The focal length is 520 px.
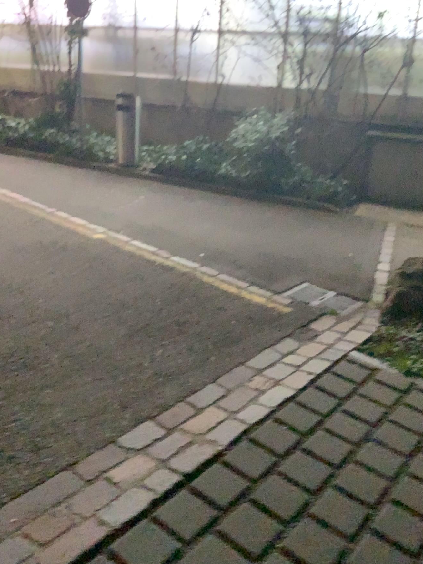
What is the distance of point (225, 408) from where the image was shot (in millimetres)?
2502

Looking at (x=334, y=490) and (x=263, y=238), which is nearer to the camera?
(x=334, y=490)

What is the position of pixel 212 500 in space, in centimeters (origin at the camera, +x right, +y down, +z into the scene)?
(1, 79, 191)

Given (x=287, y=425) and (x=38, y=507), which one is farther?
(x=287, y=425)

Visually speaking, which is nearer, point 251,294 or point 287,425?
point 287,425

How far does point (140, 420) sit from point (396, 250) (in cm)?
343

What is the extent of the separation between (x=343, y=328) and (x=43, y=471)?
2.15 m

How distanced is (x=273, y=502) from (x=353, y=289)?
2.55 m

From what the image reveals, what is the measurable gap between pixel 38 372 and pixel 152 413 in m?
0.67

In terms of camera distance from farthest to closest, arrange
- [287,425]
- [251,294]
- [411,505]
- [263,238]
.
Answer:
[263,238]
[251,294]
[287,425]
[411,505]

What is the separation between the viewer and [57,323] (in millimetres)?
3141

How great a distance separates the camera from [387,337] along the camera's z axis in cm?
337

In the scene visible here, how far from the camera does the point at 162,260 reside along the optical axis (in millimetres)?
4339

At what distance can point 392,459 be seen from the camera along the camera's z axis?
7.33ft

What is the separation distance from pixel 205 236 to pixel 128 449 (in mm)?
2984

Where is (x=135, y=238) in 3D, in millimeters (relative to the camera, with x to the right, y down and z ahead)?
(-707, -401, 4810)

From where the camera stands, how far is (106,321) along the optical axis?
10.6 feet

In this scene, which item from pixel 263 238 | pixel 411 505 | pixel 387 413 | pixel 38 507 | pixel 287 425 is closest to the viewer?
pixel 38 507

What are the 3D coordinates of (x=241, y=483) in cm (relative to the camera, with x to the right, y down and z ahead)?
(12, 77, 201)

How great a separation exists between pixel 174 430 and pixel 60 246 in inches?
105

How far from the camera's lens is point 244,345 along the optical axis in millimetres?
3137

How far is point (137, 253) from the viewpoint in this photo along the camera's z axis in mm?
4475

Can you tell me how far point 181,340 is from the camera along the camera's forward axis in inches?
123
